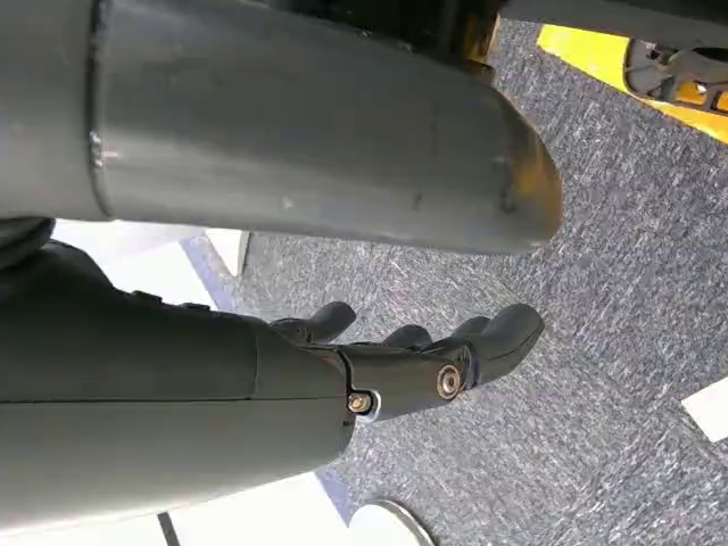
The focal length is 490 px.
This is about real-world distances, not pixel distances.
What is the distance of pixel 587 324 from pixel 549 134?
250mm

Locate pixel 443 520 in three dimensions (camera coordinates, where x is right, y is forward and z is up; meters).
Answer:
(0.145, 0.880, -0.450)

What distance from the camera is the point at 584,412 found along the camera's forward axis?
2.059 ft

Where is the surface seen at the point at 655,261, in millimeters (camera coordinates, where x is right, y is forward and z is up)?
(332, 535, 14)

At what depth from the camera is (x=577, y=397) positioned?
2.076ft

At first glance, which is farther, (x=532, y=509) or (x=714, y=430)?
(x=532, y=509)

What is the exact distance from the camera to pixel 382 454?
99.4 cm

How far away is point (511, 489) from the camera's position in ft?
2.431

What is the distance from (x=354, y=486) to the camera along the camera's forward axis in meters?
1.099

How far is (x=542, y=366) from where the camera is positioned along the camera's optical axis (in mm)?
672

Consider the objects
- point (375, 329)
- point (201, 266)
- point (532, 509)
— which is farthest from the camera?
point (201, 266)

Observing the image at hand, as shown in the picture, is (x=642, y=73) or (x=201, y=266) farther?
(x=201, y=266)

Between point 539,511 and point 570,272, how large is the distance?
36.4 centimetres

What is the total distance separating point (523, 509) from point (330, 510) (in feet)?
1.987

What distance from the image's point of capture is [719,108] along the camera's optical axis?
1.480 feet

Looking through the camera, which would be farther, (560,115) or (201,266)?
(201,266)

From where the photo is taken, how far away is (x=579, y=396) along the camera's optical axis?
0.631m

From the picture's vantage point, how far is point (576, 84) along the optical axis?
1.919 ft

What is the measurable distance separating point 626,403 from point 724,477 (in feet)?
0.400

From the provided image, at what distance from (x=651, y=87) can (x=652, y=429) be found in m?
0.393

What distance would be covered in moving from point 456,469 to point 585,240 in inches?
18.09

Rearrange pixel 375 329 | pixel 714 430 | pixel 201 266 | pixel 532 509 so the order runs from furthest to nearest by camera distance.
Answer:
pixel 201 266 → pixel 375 329 → pixel 532 509 → pixel 714 430

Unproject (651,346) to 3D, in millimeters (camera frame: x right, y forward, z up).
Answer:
(336, 549, -86)
